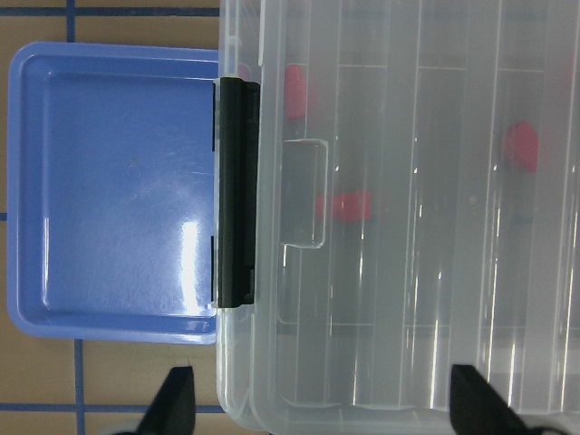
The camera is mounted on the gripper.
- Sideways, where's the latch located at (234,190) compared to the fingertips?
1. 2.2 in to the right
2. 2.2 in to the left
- 2
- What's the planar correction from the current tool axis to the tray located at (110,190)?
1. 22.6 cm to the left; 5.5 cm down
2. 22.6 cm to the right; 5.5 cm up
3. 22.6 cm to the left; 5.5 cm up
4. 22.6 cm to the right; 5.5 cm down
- 3
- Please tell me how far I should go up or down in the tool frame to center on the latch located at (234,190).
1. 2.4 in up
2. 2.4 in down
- 1
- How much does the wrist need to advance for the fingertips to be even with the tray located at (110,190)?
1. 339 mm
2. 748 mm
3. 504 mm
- 1
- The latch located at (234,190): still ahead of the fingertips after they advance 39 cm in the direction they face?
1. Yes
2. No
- 2
